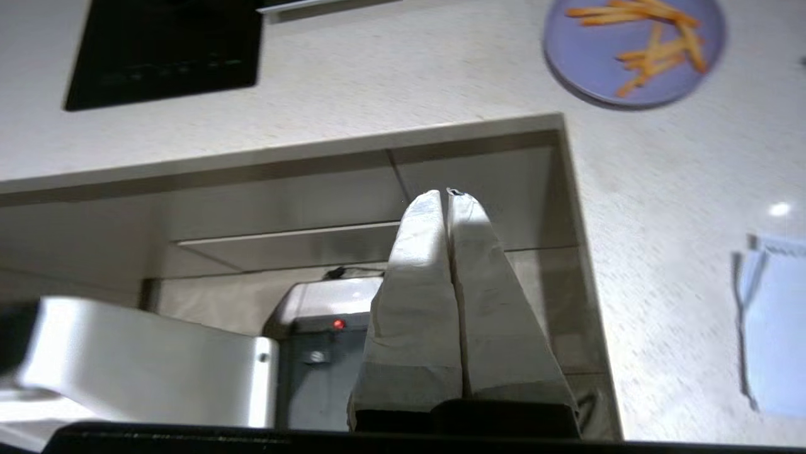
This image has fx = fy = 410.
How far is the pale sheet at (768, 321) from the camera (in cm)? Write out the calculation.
True size: about 16.3 cm
Endpoints: (768, 236), (768, 412)
Size in pixels = 412 - 236 = 176 px
Distance = focal length * true size / size in pixels = 410 * 16.3 / 176 = 38.0 cm
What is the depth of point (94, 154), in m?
0.608
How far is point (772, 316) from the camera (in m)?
0.375
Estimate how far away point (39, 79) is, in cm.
68.5
